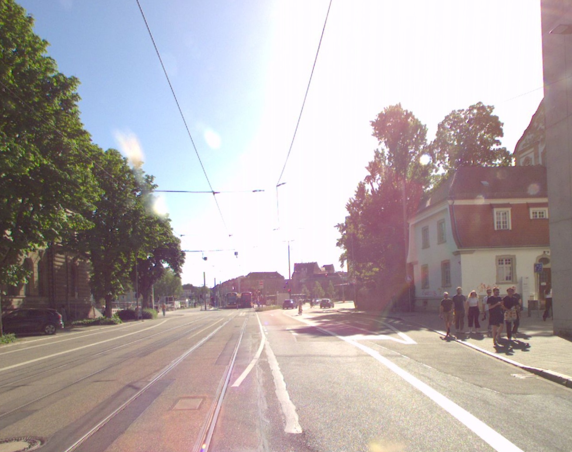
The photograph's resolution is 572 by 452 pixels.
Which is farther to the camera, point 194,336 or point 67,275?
point 67,275

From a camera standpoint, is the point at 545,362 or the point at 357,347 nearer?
the point at 545,362

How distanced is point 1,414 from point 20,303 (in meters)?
30.3

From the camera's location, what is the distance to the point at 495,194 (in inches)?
1231

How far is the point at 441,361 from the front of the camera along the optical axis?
1035 centimetres

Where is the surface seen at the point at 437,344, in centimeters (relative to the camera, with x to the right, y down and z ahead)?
(507, 395, 1416)

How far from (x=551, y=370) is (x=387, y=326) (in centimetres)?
1385

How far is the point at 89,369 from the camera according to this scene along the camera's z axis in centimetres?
1013

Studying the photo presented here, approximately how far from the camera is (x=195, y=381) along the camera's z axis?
7.89m

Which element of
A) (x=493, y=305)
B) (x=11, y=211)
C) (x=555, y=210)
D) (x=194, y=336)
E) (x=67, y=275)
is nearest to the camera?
(x=493, y=305)

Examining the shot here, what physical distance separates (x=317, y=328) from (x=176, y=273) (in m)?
30.5

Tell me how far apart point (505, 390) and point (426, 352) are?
5131mm

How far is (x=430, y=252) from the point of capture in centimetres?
3474

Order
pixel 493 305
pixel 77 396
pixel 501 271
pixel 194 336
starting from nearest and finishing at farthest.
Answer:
pixel 77 396 < pixel 493 305 < pixel 194 336 < pixel 501 271

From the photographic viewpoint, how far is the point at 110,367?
1031cm

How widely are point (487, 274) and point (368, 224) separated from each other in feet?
68.8

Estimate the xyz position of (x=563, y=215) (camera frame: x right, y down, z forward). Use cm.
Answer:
(919, -23, 1474)

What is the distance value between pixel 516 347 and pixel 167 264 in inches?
1663

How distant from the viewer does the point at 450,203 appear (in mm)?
30726

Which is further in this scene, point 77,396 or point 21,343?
point 21,343

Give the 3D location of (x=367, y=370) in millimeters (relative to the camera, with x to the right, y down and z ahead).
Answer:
(1754, 3104, 8998)

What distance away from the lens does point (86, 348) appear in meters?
15.6

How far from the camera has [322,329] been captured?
20.3m
